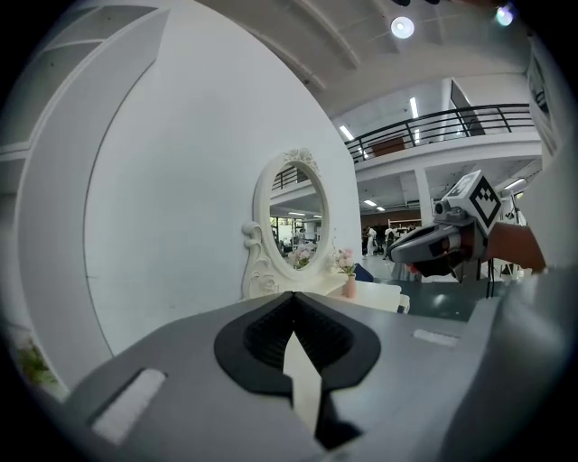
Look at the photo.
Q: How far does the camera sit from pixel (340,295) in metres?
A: 0.724 m
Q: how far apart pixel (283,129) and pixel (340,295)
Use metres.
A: 0.994 m
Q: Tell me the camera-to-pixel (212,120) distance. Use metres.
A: 0.392 m
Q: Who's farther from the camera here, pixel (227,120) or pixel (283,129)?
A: pixel (283,129)
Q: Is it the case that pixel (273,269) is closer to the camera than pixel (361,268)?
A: yes
